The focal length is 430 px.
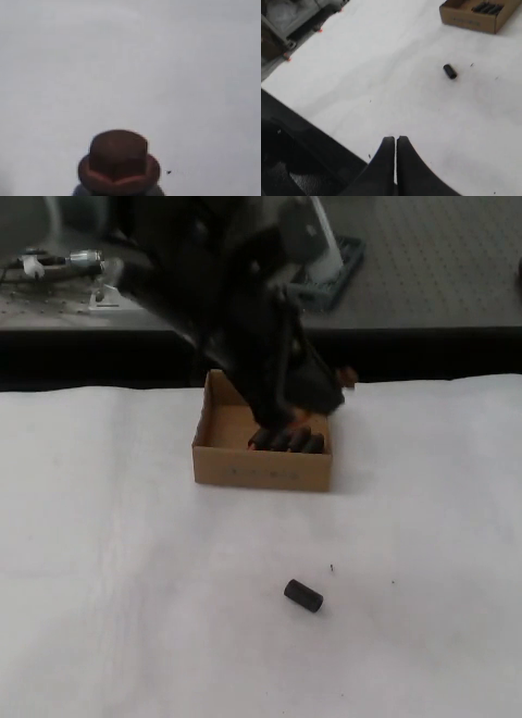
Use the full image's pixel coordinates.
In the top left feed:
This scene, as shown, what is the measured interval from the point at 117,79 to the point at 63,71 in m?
0.049

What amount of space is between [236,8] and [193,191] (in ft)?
0.575

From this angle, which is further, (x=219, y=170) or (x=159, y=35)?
(x=159, y=35)

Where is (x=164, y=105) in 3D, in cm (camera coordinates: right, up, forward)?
(2.9, -0.6, 36.9)

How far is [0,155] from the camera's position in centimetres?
34.9

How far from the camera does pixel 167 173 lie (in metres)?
0.344

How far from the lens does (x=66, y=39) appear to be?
395 millimetres

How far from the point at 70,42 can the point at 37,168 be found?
11.9 cm

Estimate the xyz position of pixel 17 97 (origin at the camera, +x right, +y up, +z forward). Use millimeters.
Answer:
(-98, 0, 371)

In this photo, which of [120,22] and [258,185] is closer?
[258,185]

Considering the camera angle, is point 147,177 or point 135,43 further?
point 135,43

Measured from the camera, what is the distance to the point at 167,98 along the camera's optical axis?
0.372m

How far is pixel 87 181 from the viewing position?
9.8 centimetres

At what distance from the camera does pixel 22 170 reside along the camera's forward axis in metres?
0.344

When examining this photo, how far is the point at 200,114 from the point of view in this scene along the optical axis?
14.39 inches

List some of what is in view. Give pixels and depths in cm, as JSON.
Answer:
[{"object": "bolt", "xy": [119, 159], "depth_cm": 9.5}]

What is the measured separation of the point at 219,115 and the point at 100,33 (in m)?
0.129

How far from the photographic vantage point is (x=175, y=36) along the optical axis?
39.5 cm
